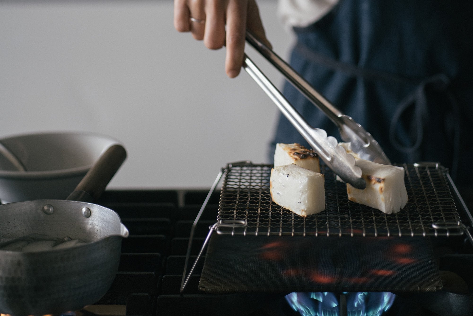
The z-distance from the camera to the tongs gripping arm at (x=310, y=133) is 24.0in.
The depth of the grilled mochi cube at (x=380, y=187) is 23.0in.
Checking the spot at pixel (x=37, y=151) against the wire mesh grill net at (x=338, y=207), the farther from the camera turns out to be the spot at pixel (x=37, y=151).
